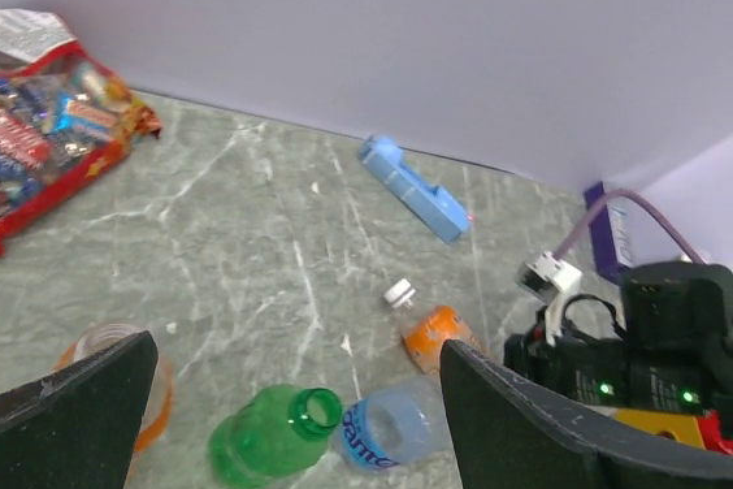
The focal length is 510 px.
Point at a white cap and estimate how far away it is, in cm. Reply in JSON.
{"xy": [399, 294], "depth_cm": 53.9}
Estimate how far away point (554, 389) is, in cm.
43.5
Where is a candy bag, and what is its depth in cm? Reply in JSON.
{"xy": [14, 118], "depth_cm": 40.5}
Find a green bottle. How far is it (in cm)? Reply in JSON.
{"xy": [278, 435], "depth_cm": 31.0}
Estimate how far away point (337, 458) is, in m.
0.461
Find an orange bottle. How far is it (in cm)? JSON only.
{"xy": [425, 329], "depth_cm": 50.3}
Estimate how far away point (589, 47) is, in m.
0.605
